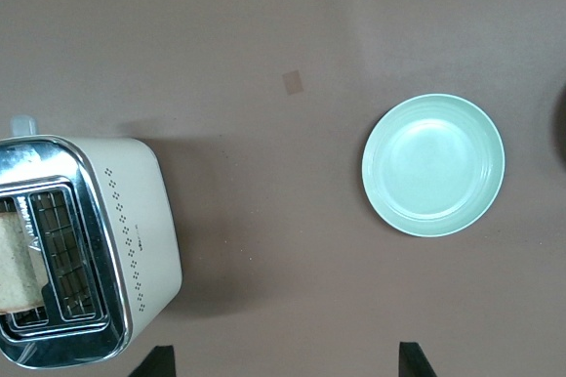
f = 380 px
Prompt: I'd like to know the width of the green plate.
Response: approx. 7.9 inches

